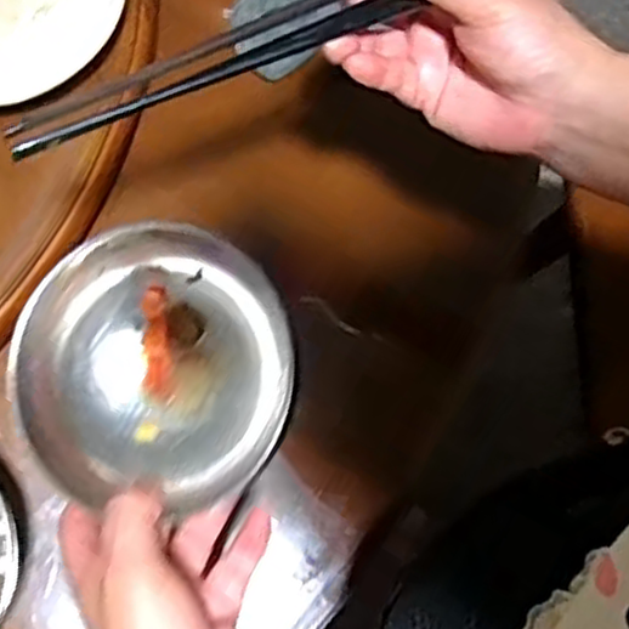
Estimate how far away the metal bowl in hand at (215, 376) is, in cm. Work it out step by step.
Endpoints: (172, 223), (174, 520)
Real span ≈ 13.4 cm
Span in pixels = sqrt((174 - 172)^2 + (520 - 223)^2) = 297 px
Focal length ≈ 880 px
Depth = focal length * real span / span in pixels = 880 * 13.4 / 297 = 39.7 cm
